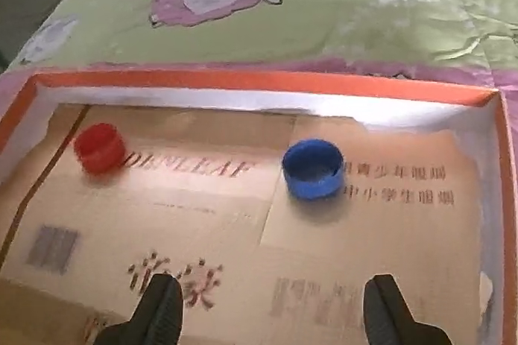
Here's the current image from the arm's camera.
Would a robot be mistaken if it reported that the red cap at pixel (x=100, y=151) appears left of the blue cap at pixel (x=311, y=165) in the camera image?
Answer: no
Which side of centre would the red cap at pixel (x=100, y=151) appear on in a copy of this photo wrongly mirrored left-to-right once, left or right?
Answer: right
